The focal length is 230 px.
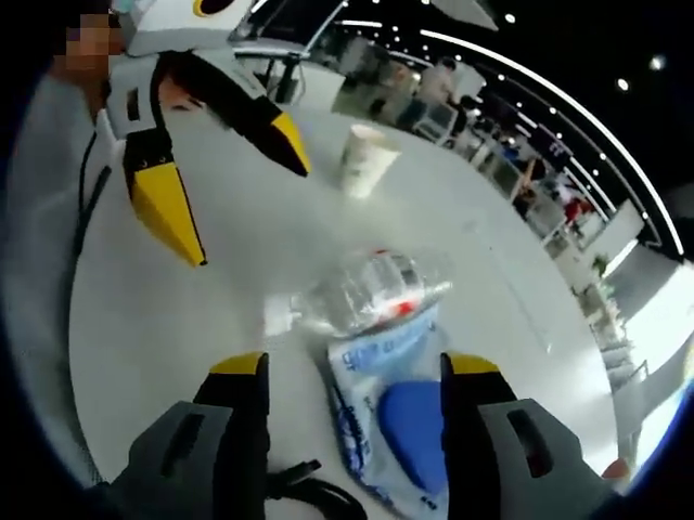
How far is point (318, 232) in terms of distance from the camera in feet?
0.762

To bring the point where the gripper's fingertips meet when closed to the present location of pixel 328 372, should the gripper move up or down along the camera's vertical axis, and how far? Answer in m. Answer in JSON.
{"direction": "down", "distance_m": 0.027}

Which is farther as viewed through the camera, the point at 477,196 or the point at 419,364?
the point at 477,196

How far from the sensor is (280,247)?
0.201 m

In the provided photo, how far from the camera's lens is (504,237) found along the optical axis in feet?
1.582

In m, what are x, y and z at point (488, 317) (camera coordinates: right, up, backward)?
(0.180, -0.082, -0.258)

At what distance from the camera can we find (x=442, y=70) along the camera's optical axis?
218.7cm

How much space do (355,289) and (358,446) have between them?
0.358ft

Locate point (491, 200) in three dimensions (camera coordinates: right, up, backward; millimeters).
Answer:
(468, 183, -654)

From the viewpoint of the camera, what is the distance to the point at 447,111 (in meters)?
2.089

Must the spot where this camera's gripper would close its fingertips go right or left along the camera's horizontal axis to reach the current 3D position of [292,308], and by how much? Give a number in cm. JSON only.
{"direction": "left", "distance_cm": 4.8}

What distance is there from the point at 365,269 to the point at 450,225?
279 millimetres

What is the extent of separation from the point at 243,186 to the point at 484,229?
0.464 meters

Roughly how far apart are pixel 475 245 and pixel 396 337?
0.293 m

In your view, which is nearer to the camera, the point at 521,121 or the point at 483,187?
the point at 483,187

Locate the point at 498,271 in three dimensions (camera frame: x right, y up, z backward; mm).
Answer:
(262, -28, -352)

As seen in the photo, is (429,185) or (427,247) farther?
(429,185)

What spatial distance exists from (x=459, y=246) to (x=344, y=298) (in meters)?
0.264

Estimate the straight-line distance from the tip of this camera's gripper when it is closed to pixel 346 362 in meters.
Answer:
0.028

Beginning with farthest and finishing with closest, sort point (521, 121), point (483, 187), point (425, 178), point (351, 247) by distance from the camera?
point (521, 121)
point (483, 187)
point (425, 178)
point (351, 247)

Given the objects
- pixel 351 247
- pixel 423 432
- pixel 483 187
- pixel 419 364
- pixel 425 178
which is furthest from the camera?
pixel 483 187

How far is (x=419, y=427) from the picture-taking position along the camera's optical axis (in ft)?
0.421

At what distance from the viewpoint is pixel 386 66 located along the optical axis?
3.489 m

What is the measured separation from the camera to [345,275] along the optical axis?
153 millimetres

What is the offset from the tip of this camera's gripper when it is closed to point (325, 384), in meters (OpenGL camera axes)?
(-0.029, -0.033, -0.013)

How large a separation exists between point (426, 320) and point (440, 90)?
3243 mm

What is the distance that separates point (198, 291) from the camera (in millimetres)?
143
